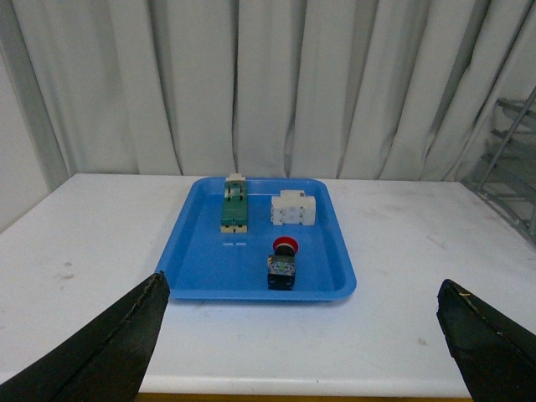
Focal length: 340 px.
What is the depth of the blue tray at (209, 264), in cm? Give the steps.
Actual span ≈ 25.9 cm
Opposite edges: (169, 238), (343, 240)
Apparent span = √((343 - 169)² + (240 - 238)²) = 174 px
Distance = focal length · actual span / apparent span = 340 · 25.9 / 174 = 50.6 cm
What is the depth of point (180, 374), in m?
0.348
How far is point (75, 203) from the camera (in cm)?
64.0
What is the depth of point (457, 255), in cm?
52.8
